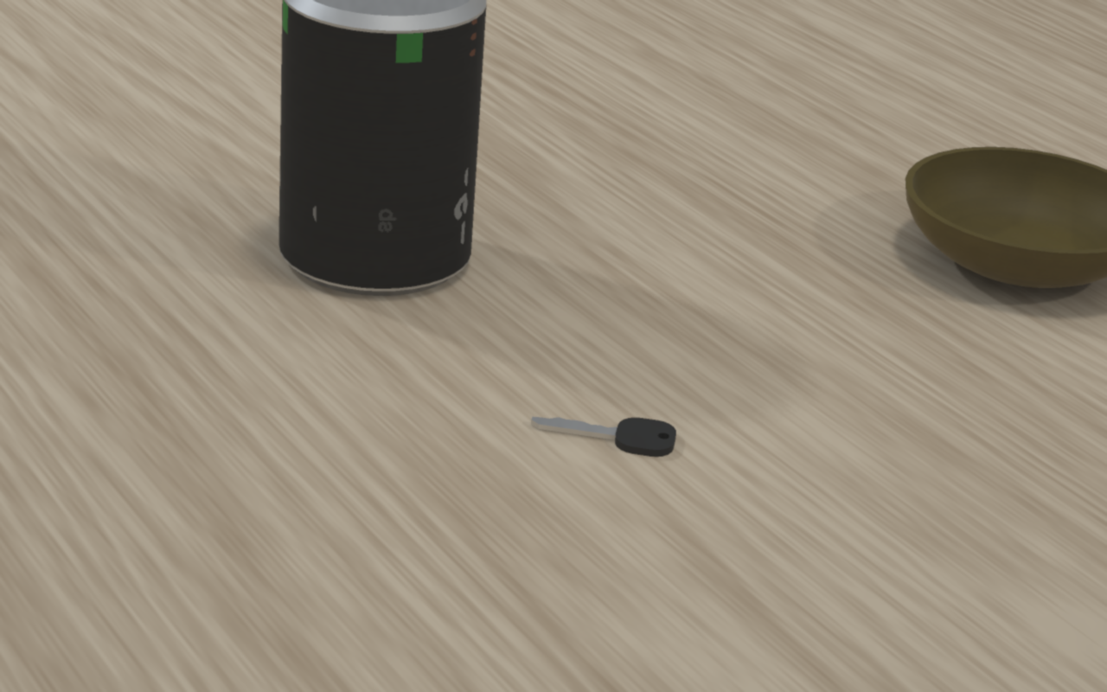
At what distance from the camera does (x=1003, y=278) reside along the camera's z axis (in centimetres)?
83.4

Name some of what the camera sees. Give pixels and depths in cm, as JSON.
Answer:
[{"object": "bowl", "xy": [1014, 213], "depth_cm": 89.8}]

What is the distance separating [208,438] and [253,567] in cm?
7.7

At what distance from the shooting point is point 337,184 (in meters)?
0.779

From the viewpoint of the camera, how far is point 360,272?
0.794m

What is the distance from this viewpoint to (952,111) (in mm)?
1014

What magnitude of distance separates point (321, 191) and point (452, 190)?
48 mm

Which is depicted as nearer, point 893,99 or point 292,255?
point 292,255

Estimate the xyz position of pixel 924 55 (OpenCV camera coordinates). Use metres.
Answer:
(0.186, -0.146, 1.079)

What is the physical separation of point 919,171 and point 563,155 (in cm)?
15.6

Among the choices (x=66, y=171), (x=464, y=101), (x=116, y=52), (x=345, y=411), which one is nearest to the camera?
(x=345, y=411)

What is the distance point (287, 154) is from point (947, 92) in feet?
1.248

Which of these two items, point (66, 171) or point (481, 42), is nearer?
point (481, 42)

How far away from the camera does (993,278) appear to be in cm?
84.4

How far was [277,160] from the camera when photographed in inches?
35.67

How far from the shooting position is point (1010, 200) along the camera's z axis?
0.900 meters

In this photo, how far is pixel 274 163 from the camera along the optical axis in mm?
903

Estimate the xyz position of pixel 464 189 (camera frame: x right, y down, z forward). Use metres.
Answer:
(-0.033, -0.058, 0.801)
